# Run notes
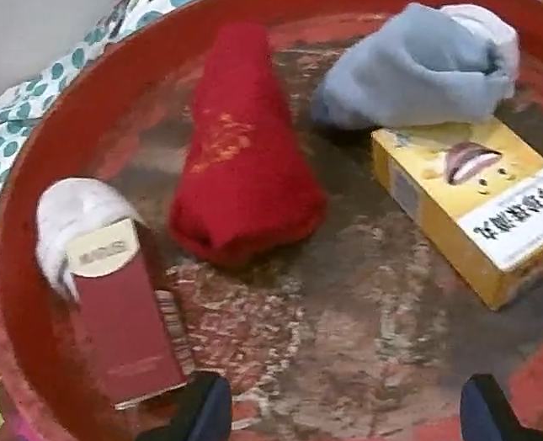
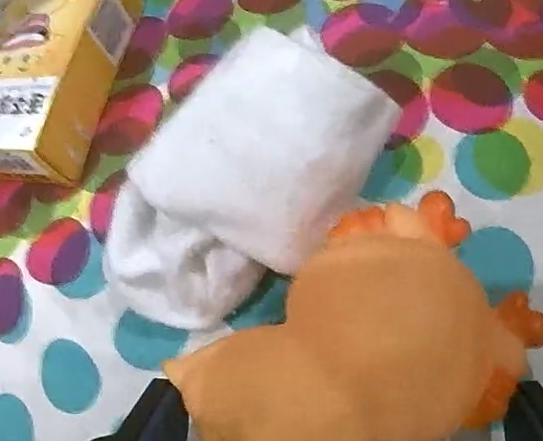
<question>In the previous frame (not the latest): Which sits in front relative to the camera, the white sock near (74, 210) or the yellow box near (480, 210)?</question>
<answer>The yellow box.</answer>
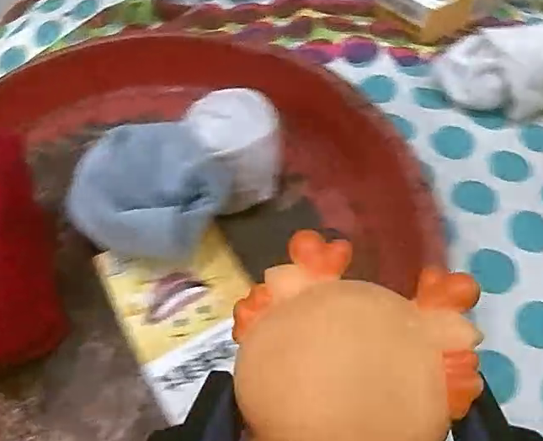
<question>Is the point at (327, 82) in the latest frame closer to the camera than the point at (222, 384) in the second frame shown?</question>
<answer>No.</answer>
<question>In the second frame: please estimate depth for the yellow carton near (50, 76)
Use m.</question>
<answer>0.159 metres.</answer>
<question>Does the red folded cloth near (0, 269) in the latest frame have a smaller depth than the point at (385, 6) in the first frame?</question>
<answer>Yes.</answer>
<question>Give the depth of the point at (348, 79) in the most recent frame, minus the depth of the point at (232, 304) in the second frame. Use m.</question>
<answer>0.176 metres.</answer>
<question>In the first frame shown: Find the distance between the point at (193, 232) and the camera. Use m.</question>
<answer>0.208 metres.</answer>
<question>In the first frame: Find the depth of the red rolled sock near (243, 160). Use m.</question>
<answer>0.194 metres.</answer>
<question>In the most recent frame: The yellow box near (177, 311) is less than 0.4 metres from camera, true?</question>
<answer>Yes.</answer>
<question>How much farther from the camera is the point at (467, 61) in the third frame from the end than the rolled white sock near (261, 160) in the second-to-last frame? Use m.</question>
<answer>0.069 metres.</answer>
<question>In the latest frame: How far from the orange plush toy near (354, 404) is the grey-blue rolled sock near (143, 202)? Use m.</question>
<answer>0.115 metres.</answer>
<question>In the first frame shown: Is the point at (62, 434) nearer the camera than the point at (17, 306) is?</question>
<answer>Yes.</answer>
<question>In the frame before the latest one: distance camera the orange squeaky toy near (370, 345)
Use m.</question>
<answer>0.096 metres.</answer>
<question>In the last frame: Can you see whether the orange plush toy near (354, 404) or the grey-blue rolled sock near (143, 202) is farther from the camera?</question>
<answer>The grey-blue rolled sock.</answer>
